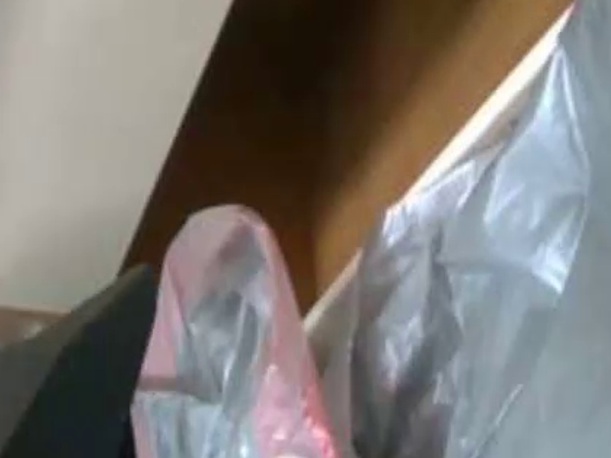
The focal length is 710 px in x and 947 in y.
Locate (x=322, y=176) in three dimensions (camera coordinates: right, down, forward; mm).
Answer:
(19, -40, 724)

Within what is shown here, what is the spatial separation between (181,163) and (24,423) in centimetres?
61.9

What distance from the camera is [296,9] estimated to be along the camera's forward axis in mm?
796

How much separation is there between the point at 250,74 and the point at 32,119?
38.0 centimetres

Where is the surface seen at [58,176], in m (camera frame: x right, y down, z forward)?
(-0.153, -0.025, 0.465)

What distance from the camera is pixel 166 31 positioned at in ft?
1.291

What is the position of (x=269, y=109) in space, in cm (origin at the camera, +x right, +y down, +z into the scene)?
(-3.6, -9.7, 77.4)

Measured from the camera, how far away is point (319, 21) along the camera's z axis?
0.749 metres

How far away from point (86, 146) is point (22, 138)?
35 mm

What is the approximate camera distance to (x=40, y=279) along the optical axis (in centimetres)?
54.5

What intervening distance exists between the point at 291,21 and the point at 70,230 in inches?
14.65

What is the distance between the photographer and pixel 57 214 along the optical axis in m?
0.494

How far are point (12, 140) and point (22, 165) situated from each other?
0.021m

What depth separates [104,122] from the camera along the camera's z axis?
436mm

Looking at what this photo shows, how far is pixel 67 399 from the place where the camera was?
10.2 centimetres

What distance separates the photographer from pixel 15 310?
0.567 metres

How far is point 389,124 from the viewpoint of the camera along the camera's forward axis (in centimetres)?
62.2
